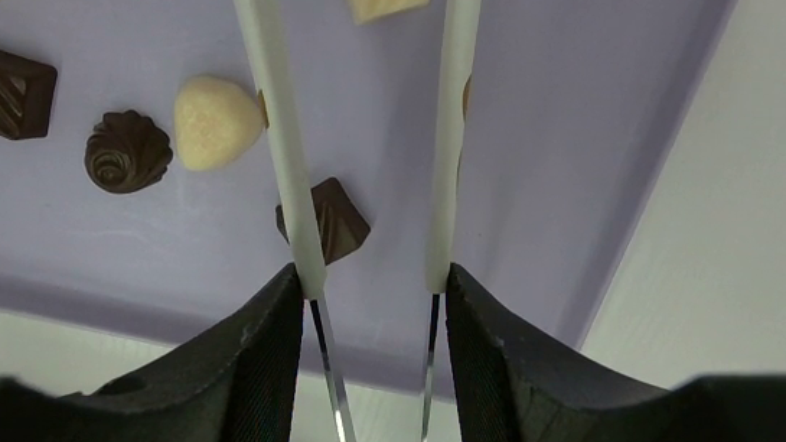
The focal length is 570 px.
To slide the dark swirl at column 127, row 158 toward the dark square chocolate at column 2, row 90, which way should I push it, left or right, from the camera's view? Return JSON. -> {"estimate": "left"}
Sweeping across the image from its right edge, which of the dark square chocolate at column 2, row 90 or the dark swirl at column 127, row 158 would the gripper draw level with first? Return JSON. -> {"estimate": "the dark swirl"}
